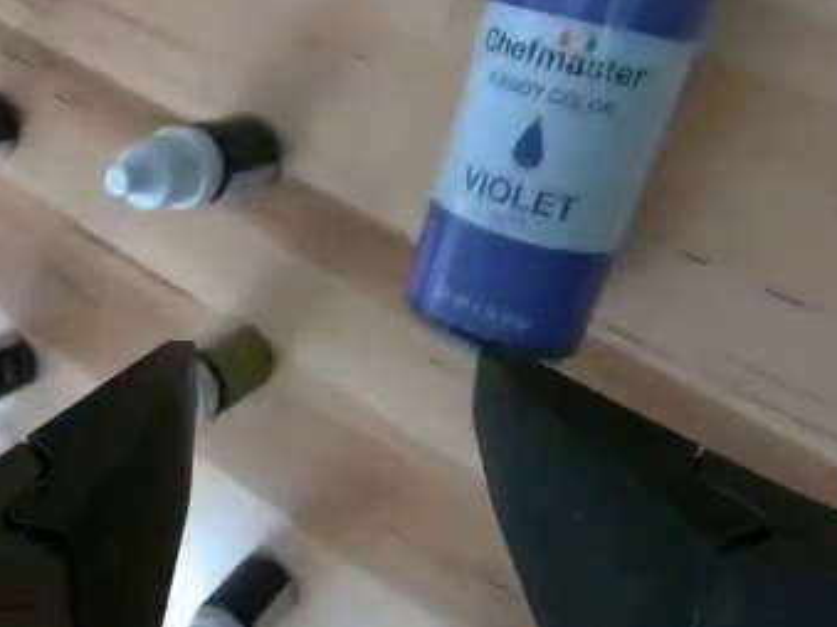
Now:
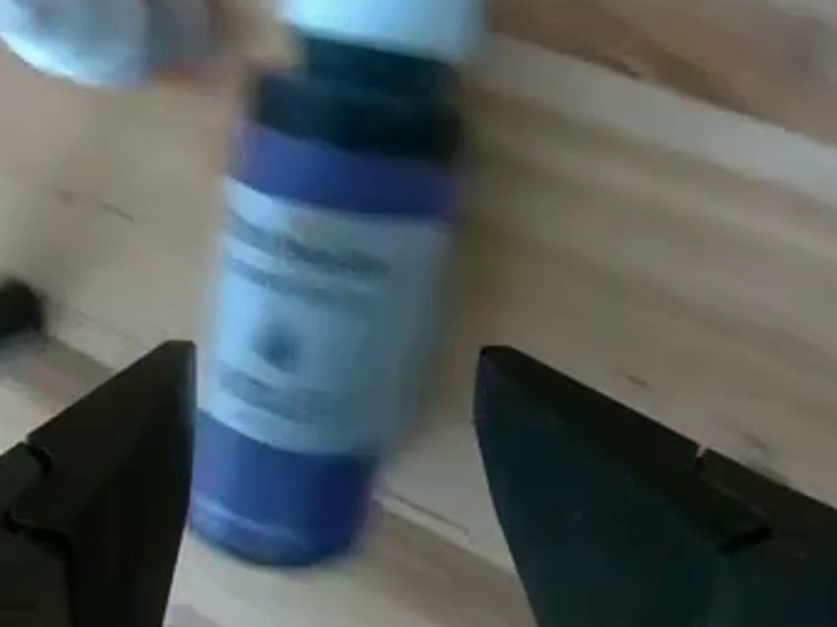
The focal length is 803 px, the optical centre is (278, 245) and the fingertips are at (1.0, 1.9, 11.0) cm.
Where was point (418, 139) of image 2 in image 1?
out of view
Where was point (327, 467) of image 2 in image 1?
[561, 265]
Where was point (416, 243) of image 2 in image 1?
[671, 54]
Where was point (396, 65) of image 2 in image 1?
out of view
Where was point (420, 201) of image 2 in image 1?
[679, 15]
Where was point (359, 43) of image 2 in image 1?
out of view
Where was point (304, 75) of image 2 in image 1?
out of view
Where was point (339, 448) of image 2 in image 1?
[578, 246]
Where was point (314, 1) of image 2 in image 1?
out of view
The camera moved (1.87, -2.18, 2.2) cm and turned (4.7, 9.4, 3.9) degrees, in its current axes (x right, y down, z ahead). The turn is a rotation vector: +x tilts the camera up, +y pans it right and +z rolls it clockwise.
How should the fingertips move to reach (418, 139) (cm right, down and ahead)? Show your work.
Match in image 1: out of view, so can't triangulate
Depth ≈ 11.2 cm
Right of the camera = (x - centre x) · depth / focal length = (418 - 278) · 11.2 / 803 = 2.0 cm
Down from the camera = (y - centre y) · depth / focal length = (139 - 245) · 11.2 / 803 = -1.5 cm
From the fingertips = (right, down, depth) - fingertips = (2.0, -1.5, 11.2) - (1.0, 1.9, 11.0) = (1.0, -3.4, 0.2) cm
If I closed now, would that point be between the fingertips? no
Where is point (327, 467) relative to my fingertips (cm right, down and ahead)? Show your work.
Match in image 1: (561, 265)
Lens distortion: small
Without the rotation = (561, 265) rotated by (-4.7, -9.4, -3.9) degrees = (424, 315)
Parallax in y = 315 - 467 = -152 px
Pixels from centre = 315 - 245 = 70 px
Depth = (focal length · move down - pixels from centre · move ahead) / parallax = (803 · (-2.18) - 70 · 2.2) / (-152) = (-1750.54 - 154) / (-152) = -1904.54 / (-152) = 12.5 cm
Right of the camera = (x - centre x) · depth / focal length = (327 - 278) · 12.5 / 803 = 0.8 cm
Down from the camera = (y - centre y) · depth / focal length = (467 - 245) · 12.5 / 803 = 3.5 cm
From the fingertips = (right, down, depth) - fingertips = (0.8, 3.5, 12.5) - (1.0, 1.9, 11.0) = (-0.2, 1.6, 1.5) cm
If I closed now, would that point be between the fingertips? no
